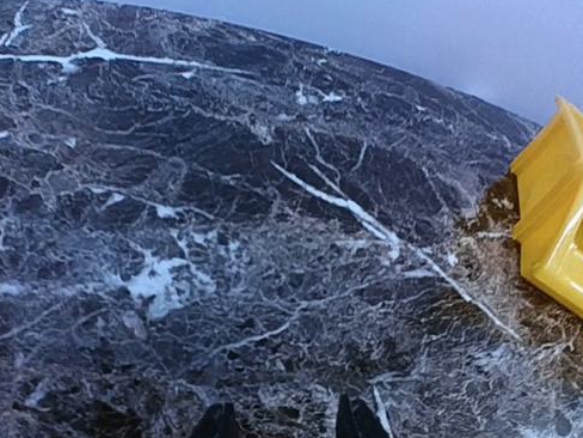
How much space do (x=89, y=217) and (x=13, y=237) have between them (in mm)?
33

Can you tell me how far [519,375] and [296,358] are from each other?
126mm

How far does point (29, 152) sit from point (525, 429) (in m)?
0.271

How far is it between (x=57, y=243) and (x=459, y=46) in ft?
1.425

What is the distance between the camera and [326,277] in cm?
18.0

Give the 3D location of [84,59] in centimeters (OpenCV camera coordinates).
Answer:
(-12.6, -9.6, 21.5)

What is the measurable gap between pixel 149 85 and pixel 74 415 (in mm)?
180

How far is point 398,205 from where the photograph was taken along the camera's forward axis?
0.233 m

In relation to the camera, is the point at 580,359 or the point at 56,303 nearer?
the point at 56,303

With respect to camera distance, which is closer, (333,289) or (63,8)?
(333,289)

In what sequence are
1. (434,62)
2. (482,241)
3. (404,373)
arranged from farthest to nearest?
(434,62)
(482,241)
(404,373)

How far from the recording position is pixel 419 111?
32.8cm

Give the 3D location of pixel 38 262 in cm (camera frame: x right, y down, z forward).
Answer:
(-9.4, 1.7, 13.2)

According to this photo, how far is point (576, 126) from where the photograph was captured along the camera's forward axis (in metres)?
0.243

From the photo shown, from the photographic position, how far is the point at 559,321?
224 millimetres

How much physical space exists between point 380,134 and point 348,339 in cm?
16.1

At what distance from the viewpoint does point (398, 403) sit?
15.1 cm

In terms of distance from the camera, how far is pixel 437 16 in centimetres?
37.2

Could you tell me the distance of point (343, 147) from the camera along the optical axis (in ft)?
0.816

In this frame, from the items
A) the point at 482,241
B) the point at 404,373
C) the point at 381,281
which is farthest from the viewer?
the point at 482,241

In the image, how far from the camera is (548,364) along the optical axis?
0.197 meters

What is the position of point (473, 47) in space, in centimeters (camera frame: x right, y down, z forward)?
(20.9, -19.3, 40.8)

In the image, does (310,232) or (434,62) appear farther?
(434,62)
